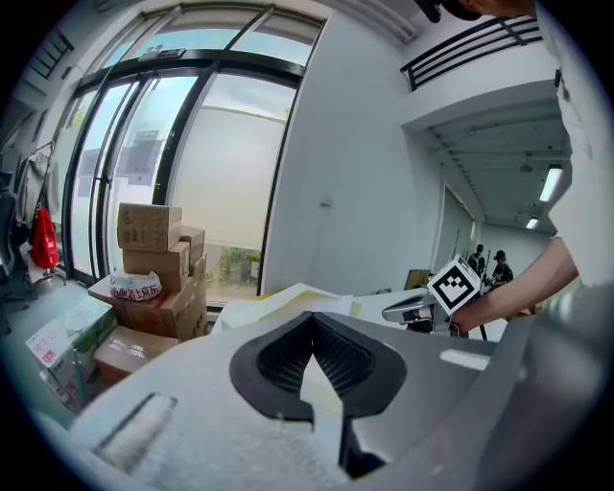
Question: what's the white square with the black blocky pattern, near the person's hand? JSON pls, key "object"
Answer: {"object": "fiducial marker"}

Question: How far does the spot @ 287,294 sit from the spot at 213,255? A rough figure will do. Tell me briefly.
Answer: Close to 1.05m.

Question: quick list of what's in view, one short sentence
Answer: There's a black gripper, a table with paper on it, stacked boxes, glass doors, a person's arm, a square marker and a red item hanging on the left.

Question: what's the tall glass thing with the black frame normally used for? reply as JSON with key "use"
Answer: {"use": "going in and out of the building and letting daylight in"}

